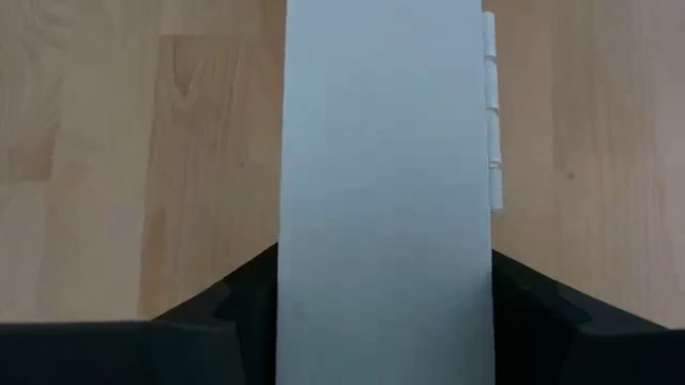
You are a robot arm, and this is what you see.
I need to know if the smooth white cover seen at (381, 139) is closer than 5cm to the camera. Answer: no
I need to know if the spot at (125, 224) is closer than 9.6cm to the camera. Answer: no
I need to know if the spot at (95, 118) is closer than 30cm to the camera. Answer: yes
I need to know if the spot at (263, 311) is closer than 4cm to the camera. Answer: no
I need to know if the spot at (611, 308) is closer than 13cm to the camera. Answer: yes
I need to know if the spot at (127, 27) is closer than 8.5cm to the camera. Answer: no
